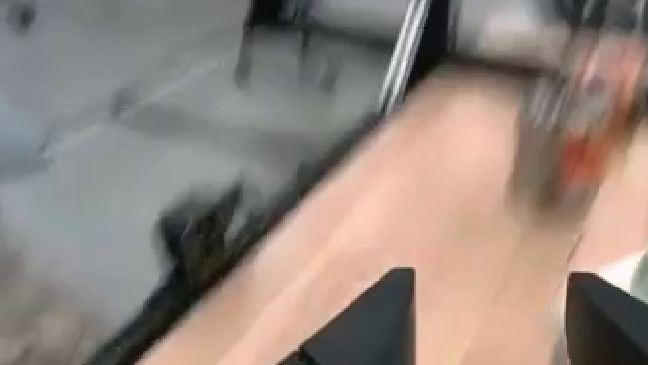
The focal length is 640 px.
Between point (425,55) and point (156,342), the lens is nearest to point (156,342).
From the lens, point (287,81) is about 115 inches away.
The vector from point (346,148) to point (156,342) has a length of 11 inches.
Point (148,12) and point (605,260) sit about 139 inches from each other.
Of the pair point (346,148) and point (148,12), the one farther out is point (148,12).
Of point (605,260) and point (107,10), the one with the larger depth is point (107,10).
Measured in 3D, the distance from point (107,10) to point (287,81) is 53 inches.
